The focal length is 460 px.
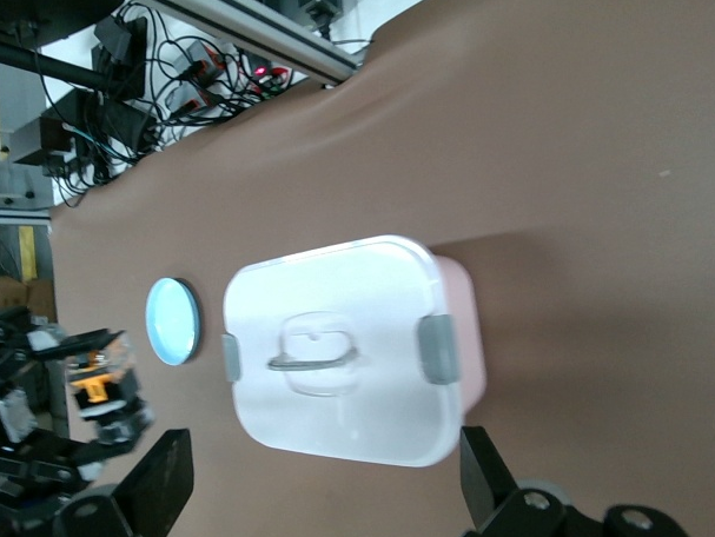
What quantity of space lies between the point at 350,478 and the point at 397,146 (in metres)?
0.505

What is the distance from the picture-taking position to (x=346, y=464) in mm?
705

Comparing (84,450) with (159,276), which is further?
(159,276)

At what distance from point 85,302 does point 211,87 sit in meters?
0.756

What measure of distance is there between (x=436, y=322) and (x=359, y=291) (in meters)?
0.094

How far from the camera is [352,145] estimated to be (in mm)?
678

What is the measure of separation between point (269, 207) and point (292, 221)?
0.063m

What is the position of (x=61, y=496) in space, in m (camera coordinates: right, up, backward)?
(-0.200, -0.154, -0.304)

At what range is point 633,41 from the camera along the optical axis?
0.461 meters

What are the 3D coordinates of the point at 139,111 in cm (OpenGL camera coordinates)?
(-50.4, 36.4, -104.7)

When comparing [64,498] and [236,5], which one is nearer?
[64,498]

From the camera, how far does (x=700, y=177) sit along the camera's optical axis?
17.01 inches

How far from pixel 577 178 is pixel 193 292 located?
2.436 ft

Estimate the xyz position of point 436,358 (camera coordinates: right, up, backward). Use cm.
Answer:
(7.4, -8.5, -43.1)

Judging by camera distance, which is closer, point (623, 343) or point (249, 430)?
point (623, 343)

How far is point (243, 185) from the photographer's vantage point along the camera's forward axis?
83.1cm

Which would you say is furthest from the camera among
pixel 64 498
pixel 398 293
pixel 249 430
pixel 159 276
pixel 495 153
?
pixel 159 276

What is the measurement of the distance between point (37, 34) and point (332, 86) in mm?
717

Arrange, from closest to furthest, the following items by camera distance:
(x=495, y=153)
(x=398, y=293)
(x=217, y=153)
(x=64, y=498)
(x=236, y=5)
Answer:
(x=64, y=498) → (x=398, y=293) → (x=236, y=5) → (x=495, y=153) → (x=217, y=153)

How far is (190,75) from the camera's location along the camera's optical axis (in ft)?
2.820

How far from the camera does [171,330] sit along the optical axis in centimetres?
99.0

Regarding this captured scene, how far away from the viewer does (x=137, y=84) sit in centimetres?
104.9

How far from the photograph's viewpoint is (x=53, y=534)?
9.5cm
